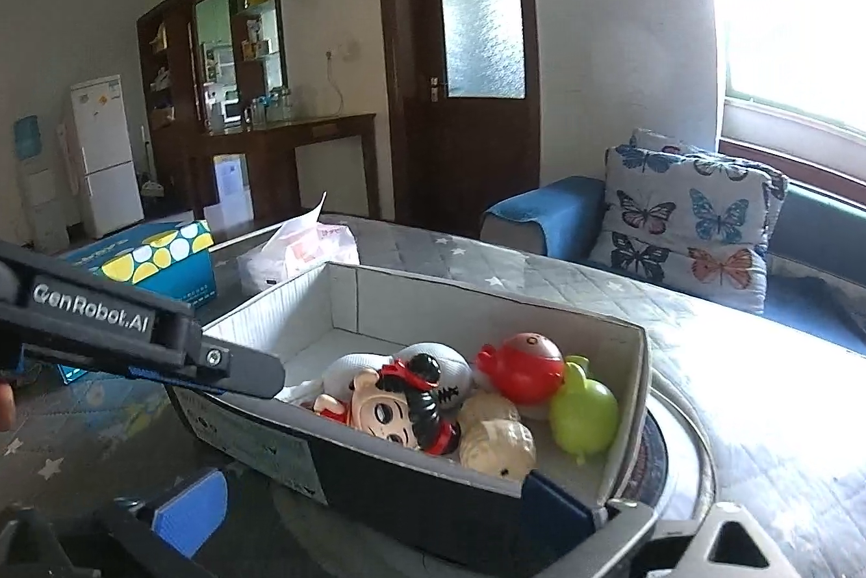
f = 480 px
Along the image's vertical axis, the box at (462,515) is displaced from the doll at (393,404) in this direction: down.
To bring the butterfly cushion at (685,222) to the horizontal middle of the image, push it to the left.
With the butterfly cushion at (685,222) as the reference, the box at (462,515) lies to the left in the picture.
